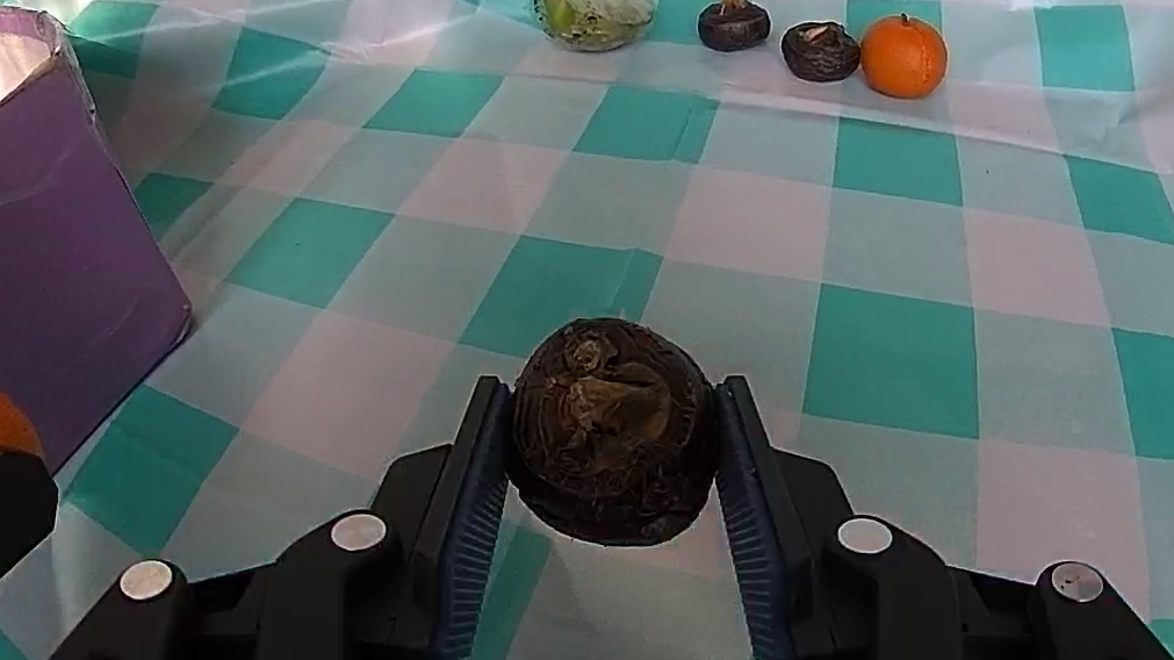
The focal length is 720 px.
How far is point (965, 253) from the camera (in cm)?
24.9
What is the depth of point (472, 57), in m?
0.39
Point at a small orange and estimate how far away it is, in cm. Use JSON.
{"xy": [906, 58], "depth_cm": 31.7}
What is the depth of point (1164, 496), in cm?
16.1
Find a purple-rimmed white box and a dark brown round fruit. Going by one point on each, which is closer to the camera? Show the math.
Purple-rimmed white box: at (22, 263), depth ≈ 16.7 cm
Dark brown round fruit: at (616, 451), depth ≈ 10.5 cm
Depths: 10.5 < 16.7
Closer to the camera: dark brown round fruit
